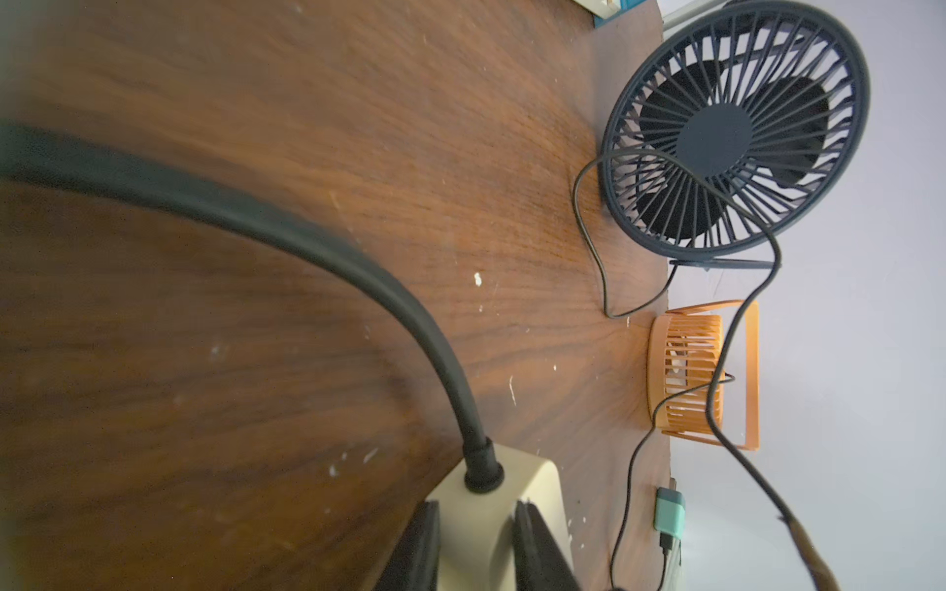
1. To make 'the orange fan near column 686, row 379 is ___ the camera than the dark blue fan near column 737, row 127' true, which would you put in the blank, farther from or closer to?
farther from
2. A time-of-flight sensor at the camera times light round trips. Which gives the longer round trip: the dark blue fan near column 737, row 127 or the orange fan near column 686, row 379?
the orange fan
3. Which is nearer to bumping into the bottom border of the picture: the dark blue fan near column 737, row 127 or the orange fan near column 686, row 379?
the orange fan
4. Which way does the orange fan near column 686, row 379 travel if it's shoved inward, toward the photo's middle, left or right?
left
